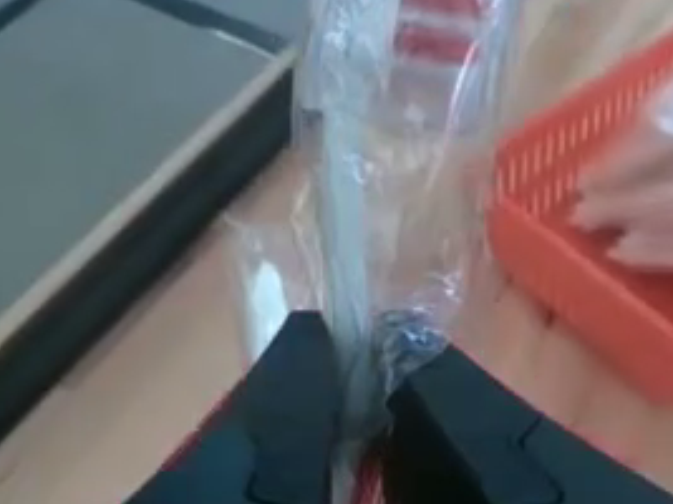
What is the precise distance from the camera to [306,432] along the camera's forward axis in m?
0.07

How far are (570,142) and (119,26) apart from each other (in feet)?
5.93

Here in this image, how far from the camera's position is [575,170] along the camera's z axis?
14.05 inches

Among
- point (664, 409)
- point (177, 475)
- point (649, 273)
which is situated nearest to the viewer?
point (177, 475)

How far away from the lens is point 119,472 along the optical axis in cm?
30.8

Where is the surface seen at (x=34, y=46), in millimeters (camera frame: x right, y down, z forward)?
(-740, -501, 1926)

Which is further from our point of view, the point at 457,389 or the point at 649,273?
the point at 649,273

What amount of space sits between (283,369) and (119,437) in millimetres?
251

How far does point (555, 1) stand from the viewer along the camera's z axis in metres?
0.47

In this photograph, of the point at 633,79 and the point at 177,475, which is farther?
the point at 633,79

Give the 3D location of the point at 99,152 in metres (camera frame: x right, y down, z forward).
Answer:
(-0.503, -0.211, 1.695)

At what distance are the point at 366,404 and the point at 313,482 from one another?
3.0 centimetres

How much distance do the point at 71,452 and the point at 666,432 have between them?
22.3cm

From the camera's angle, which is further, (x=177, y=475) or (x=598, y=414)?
(x=598, y=414)

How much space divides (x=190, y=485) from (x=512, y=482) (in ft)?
0.08

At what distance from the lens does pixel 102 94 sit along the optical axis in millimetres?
1809

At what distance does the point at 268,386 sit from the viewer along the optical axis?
0.08 metres

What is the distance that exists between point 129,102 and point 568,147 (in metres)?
1.57

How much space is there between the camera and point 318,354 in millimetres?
90

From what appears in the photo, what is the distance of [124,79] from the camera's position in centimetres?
183.6

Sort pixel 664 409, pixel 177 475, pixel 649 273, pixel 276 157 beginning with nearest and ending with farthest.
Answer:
pixel 177 475 → pixel 664 409 → pixel 649 273 → pixel 276 157

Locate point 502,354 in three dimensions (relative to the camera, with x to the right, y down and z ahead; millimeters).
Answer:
(66, 40, 332)

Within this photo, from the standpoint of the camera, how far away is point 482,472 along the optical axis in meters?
0.07
